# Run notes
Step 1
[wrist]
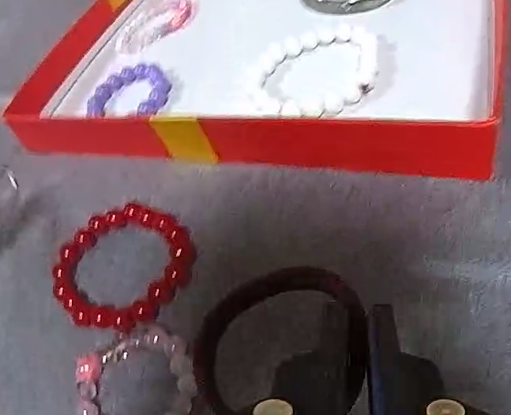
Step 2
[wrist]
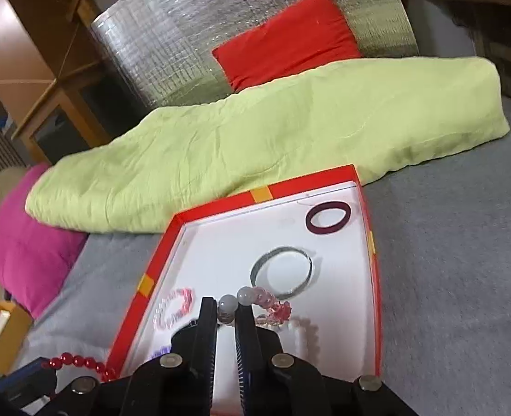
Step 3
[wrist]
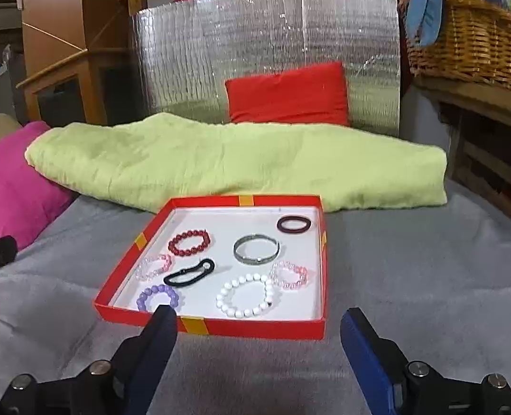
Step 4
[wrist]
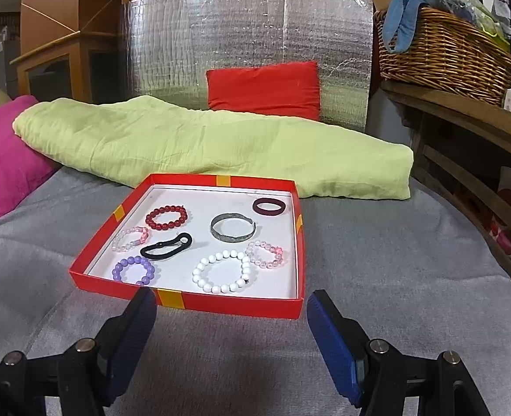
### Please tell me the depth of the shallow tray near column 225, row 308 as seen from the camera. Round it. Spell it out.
twenty-five centimetres

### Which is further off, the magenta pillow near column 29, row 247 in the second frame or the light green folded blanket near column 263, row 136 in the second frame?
the magenta pillow

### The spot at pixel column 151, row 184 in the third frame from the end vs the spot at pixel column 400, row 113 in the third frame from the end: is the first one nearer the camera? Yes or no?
no

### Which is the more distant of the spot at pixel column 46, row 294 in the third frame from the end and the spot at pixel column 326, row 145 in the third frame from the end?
the spot at pixel column 46, row 294 in the third frame from the end

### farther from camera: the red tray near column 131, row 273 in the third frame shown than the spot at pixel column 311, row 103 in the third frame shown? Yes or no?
no

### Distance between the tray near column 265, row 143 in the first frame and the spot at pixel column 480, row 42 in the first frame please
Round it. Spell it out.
twelve centimetres

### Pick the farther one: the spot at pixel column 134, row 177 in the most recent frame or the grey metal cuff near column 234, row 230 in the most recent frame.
the spot at pixel column 134, row 177 in the most recent frame

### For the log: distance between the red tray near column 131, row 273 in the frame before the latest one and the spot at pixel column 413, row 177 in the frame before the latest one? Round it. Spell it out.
forty-seven centimetres

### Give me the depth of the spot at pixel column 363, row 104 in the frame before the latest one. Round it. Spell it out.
ninety-two centimetres

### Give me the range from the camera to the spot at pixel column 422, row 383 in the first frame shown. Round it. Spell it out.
eight centimetres

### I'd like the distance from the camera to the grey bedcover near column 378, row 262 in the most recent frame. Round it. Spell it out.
thirty-three centimetres

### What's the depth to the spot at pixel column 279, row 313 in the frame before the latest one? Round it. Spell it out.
twenty-nine centimetres

